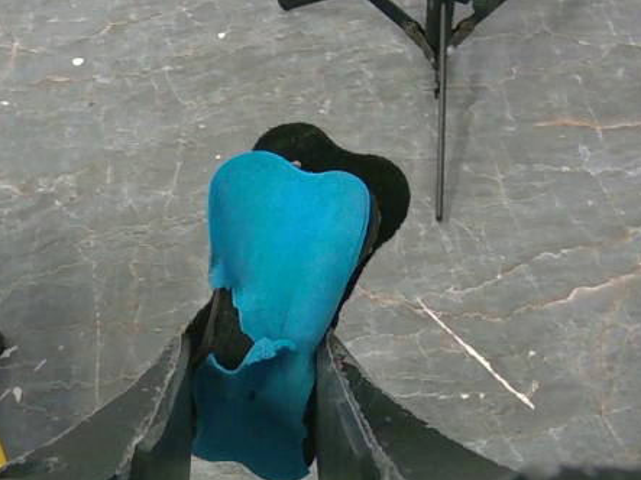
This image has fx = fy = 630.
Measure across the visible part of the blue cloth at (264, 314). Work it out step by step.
Actual size ≈ 7.6 cm
Edges: (209, 460), (331, 140)
Apparent size = √((331 - 209)² + (460 - 140)²) = 342 px
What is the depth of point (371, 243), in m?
0.130
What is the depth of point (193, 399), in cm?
10.9
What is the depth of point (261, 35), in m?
0.390
